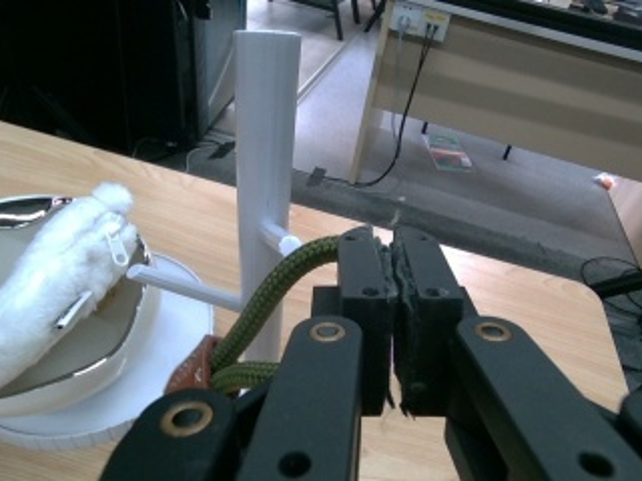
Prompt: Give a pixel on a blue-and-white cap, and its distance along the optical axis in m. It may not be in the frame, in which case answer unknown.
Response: unknown

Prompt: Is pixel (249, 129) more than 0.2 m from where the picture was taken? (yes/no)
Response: No.

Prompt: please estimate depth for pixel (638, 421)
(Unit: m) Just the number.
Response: 0.052

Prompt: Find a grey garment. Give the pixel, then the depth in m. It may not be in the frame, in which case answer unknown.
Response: unknown

